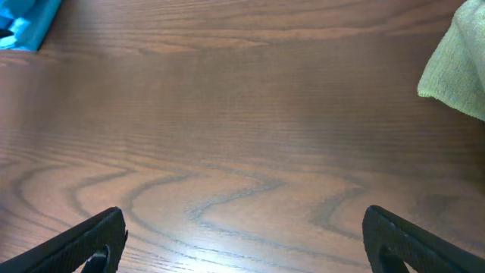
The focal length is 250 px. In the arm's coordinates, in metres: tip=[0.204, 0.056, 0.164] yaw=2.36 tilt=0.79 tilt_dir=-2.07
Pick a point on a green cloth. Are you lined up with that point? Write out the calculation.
Green cloth: at (452, 80)
Going straight down, the gripper lands at: (286, 221)
Error right in the picture ≈ 0.168 m
Error up in the picture ≈ 0.132 m
Picture right, in the arm's axes = (cos(yaw), sin(yaw)) = (cos(2.36), sin(2.36)) = (-0.710, 0.704)
Picture up, in the arm's axes = (-sin(yaw), cos(yaw)) = (-0.704, -0.710)
Move = error right × picture right + error up × picture up = 0.168 × (-0.710, 0.704) + 0.132 × (-0.704, -0.710) = (-0.212, 0.025) m
Goal = tip + move = (0.204, 0.056) + (-0.212, 0.025) = (-0.008, 0.081) m
Distance to move = √((-0.212)² + 0.025²) = 0.213 m
Lined up (within 0.02 m)? 0.213 ≥ 0.02, so no
